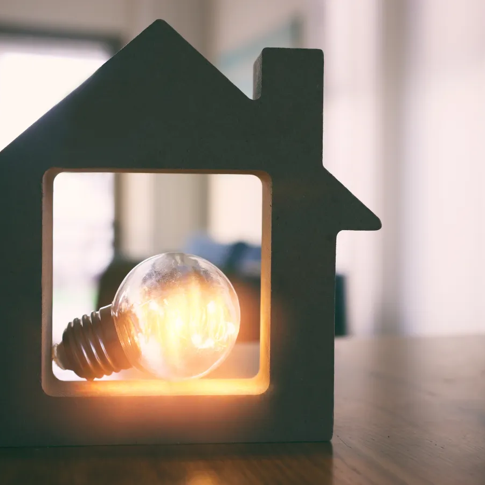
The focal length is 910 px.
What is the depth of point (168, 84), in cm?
32.3
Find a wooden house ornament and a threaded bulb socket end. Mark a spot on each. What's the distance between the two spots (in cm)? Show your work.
Wooden house ornament: pixel (160, 137), depth ≈ 32.3 cm
Threaded bulb socket end: pixel (91, 346), depth ≈ 32.5 cm
Gap across the image ≈ 7.8 cm
Depth gap = 32.5 − 32.3 = 0.2 cm
Total distance = √(gap across the image² + depth gap²) = √(7.8² + 0.2²) = 7.8 cm
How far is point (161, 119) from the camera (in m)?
0.323
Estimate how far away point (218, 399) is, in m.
0.324
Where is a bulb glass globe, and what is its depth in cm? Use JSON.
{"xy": [176, 316], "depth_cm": 31.8}
